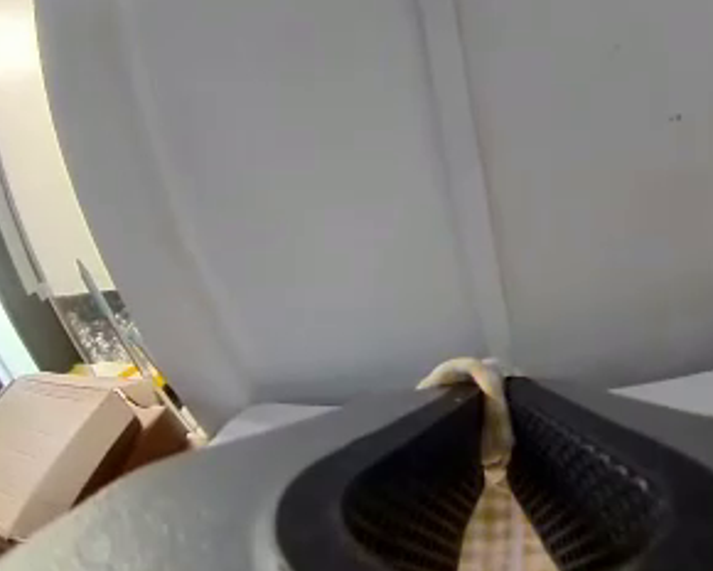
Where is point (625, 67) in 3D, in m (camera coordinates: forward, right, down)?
(0.187, 0.187, -0.156)

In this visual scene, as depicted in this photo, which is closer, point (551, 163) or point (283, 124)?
point (551, 163)

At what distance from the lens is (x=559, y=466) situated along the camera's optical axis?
8.3 cm

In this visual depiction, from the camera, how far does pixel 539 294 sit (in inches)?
11.49

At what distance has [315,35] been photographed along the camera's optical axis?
23.8 cm

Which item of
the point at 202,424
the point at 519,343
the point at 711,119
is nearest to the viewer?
the point at 711,119

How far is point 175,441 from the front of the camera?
449 millimetres

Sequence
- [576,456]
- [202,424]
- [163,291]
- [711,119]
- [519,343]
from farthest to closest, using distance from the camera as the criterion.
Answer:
[202,424] → [163,291] → [519,343] → [711,119] → [576,456]

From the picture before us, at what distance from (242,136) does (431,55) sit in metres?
0.16

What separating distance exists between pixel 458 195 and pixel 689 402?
0.25 metres

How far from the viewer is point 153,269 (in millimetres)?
368

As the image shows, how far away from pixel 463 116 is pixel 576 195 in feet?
0.36

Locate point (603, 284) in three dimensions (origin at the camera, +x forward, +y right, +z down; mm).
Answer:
(273, 209, 7)

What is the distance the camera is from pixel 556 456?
0.274 feet

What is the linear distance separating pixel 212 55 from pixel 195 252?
0.17 meters

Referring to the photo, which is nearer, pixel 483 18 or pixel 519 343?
pixel 483 18

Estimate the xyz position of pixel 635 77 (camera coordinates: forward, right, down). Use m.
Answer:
(0.188, 0.197, -0.150)

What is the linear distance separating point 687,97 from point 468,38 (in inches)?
7.15

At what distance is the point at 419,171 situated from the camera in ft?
0.88

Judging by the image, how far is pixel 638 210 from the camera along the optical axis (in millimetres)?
235

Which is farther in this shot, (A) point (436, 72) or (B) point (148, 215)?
(B) point (148, 215)

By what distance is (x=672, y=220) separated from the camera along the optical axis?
9.02 inches

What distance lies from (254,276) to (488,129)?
238mm
